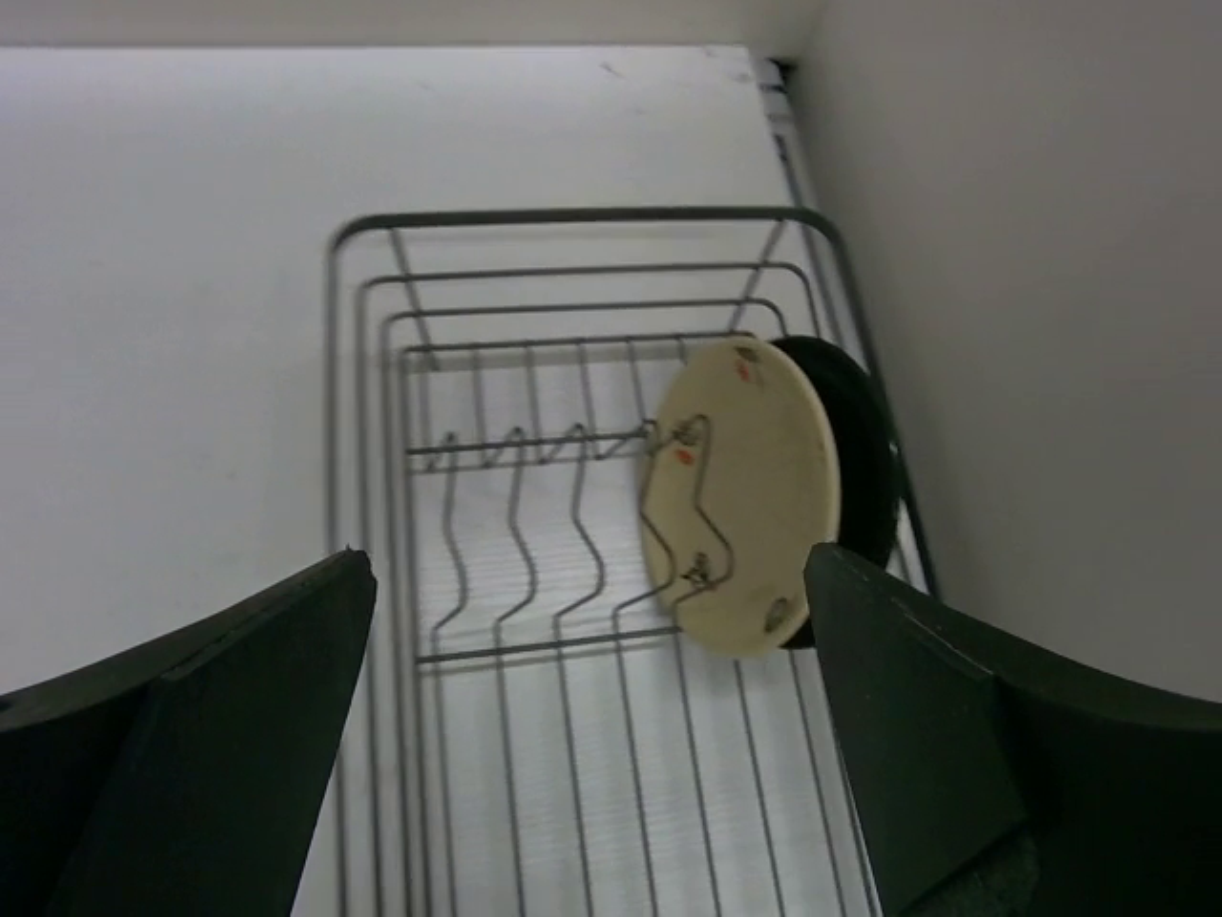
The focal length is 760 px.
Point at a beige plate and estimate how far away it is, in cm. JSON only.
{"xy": [739, 482], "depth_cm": 35.6}
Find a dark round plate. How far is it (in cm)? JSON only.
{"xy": [850, 396], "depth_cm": 32.6}
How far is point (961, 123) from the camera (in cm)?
42.1
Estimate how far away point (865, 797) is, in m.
0.115
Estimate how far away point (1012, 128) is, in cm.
38.5
